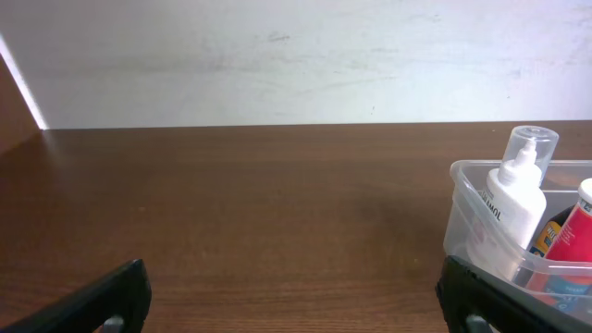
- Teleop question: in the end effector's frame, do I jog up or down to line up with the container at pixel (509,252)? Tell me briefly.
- Shift down.
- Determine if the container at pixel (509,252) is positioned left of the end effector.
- no
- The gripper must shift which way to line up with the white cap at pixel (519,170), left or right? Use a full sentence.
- Compared with the jaws, the white cap at pixel (519,170) is off to the right.
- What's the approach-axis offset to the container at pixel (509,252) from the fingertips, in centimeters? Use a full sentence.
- The approach depth from the fingertips to the container at pixel (509,252) is about 8.7 cm.
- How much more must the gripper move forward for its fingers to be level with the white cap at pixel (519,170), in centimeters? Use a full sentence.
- In the gripper's forward direction, the gap from the tips to the white cap at pixel (519,170) measures 14.8 cm.
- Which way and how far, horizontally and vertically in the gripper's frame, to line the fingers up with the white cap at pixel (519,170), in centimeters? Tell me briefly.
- Shift 18.3 cm right and 3.8 cm down.
